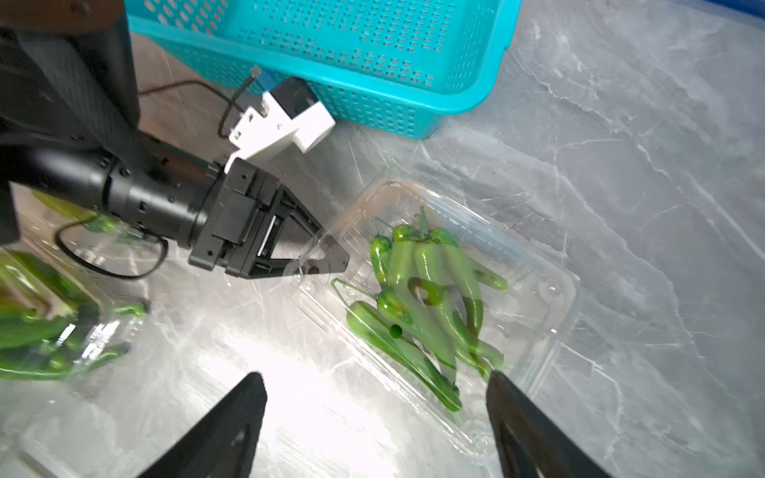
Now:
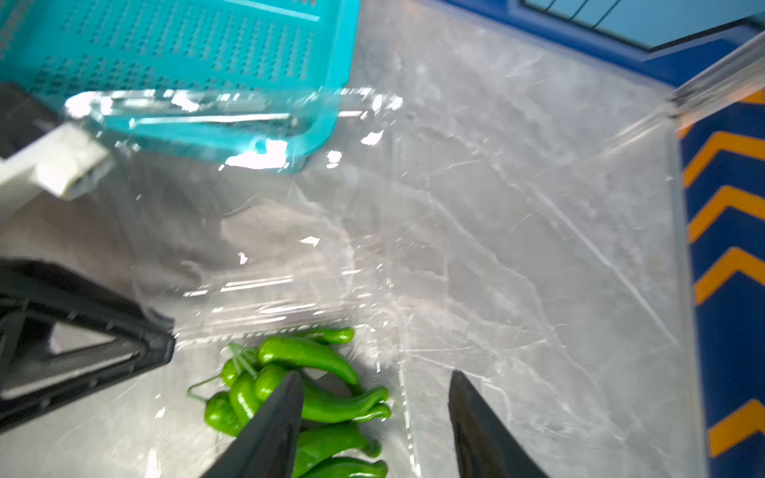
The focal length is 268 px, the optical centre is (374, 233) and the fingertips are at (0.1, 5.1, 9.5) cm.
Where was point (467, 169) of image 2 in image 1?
[604, 147]
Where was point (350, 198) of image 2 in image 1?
[471, 162]
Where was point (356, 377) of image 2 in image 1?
[476, 317]
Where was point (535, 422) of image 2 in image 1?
[651, 426]
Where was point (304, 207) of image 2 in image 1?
[427, 164]
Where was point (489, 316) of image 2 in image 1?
[610, 303]
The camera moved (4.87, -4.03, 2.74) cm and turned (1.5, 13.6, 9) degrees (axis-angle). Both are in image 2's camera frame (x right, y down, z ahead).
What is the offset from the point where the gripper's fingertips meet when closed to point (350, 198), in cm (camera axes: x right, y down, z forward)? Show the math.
In image 1: (471, 162)
Lens distortion: small
Corrected for the turn = (471, 162) rotated by (-1.5, -13.6, -9) degrees = (393, 164)
Parallax in x = 393 - 350 = 43 px
Pixels from centre = 393 - 374 = 19 px
Depth = (focal length * move right - pixels from centre * move ahead) / parallax = (268 * 4.87 - 19 * 2.74) / 43 = (1305.16 - 52.06) / 43 = 1253.1 / 43 = 29.1 cm
Right of the camera ~ -2.7 cm
Down from the camera ~ -3.6 cm
Offset = (right, down, depth) - fingertips = (-2.7, -3.6, 29.1) - (0.1, 5.1, 9.5) = (-2.8, -8.7, 19.6) cm
Between the fingers? no
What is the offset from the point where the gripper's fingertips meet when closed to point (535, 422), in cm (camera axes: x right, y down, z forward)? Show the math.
In image 1: (651, 426)
Lens distortion: small
Corrected for the turn = (651, 426) rotated by (-1.5, -13.6, -9) degrees = (567, 365)
Parallax in y = 365 - 422 = -57 px
Pixels from centre = 365 - 233 = 132 px
Depth = (focal length * move down - pixels from centre * move ahead) / parallax = (268 * (-4.03) - 132 * 2.74) / (-57) = (-1080.04 - 361.68) / (-57) = -1441.72 / (-57) = 25.3 cm
Right of the camera ~ 15.2 cm
Down from the camera ~ 16.7 cm
Offset = (right, down, depth) - fingertips = (15.2, 16.7, 25.3) - (0.1, 5.1, 9.5) = (15.1, 11.6, 15.8) cm
Between the fingers? no
